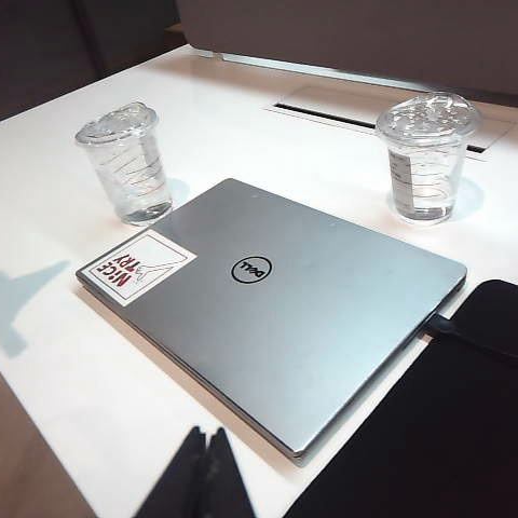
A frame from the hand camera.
the laptop depth (m): 0.436
the cup @ (426, 130) depth (m): 0.456
the cup @ (426, 130) side-to-side offset (m): 0.158 to the right
the laptop lateral offset from jaws (m): 0.024 to the right
